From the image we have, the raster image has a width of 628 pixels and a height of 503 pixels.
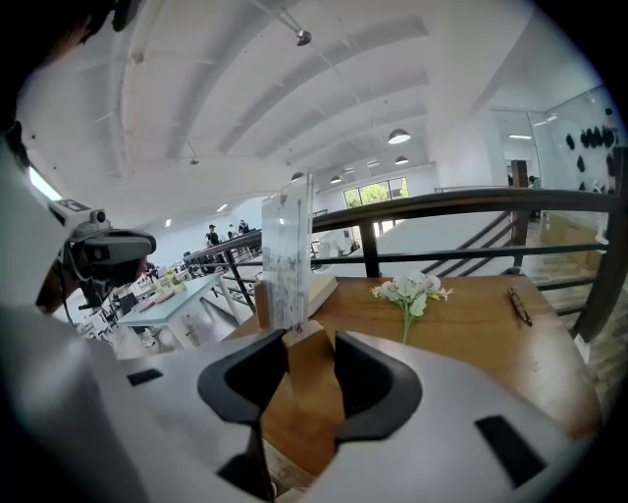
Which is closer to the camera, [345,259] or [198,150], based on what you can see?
[345,259]

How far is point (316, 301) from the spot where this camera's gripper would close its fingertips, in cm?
39.6

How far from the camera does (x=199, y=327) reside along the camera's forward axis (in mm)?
1824

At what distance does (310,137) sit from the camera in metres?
3.92

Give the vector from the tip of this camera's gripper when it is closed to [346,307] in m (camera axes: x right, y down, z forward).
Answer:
(0.112, 0.114, 0.352)

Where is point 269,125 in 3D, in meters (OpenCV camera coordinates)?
(-1.184, -3.454, 3.082)

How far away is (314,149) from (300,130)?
114.1cm

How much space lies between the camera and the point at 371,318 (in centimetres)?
37.9

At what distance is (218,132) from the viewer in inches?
103.55

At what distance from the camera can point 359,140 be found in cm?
432.3

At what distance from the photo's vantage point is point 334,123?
3434 millimetres

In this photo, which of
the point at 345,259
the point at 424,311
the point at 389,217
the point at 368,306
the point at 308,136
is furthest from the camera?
the point at 308,136

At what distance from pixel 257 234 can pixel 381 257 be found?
2.659 feet

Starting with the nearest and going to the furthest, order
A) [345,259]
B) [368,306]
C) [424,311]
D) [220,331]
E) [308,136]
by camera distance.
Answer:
[424,311], [368,306], [345,259], [220,331], [308,136]

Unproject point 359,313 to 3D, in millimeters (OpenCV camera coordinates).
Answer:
(134, 171, 413)

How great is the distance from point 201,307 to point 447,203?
360.1 cm

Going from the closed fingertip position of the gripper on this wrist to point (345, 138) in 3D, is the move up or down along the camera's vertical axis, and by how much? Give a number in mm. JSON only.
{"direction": "up", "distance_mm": 4007}

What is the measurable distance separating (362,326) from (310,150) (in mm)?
5822

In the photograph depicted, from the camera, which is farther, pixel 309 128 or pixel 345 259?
pixel 309 128

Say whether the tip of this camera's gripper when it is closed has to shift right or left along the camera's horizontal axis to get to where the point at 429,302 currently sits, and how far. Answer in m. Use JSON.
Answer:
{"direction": "right", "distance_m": 0.334}

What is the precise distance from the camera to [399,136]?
2408 mm

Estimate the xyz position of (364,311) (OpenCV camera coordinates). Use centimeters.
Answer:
(14.9, 16.6, 41.4)

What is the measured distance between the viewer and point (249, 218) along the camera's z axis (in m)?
5.57

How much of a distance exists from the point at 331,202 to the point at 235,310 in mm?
5896

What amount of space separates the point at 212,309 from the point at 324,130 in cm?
538.3

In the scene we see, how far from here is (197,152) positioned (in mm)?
2931

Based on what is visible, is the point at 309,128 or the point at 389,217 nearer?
the point at 389,217
